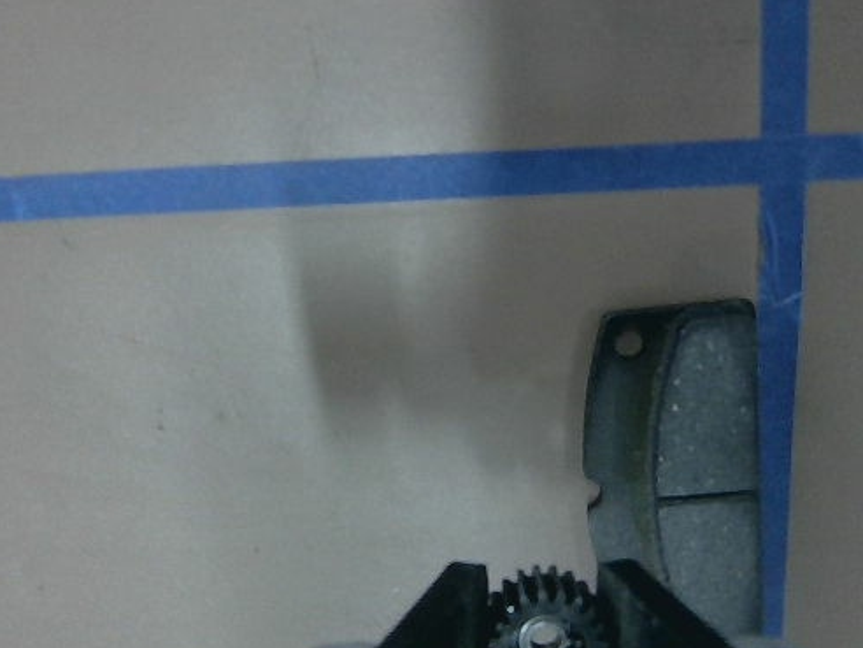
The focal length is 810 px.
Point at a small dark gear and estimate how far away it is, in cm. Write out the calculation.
Pixel: (548, 647)
Opposite edges: (492, 635), (602, 635)
Span in the image = 602 - 492 = 110 px
Actual span ~ 1.8 cm
Depth = focal length * actual span / span in the image = 810 * 1.8 / 110 = 13.3 cm
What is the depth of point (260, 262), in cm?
18.6
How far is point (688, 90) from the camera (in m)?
0.176
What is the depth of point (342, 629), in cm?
21.2
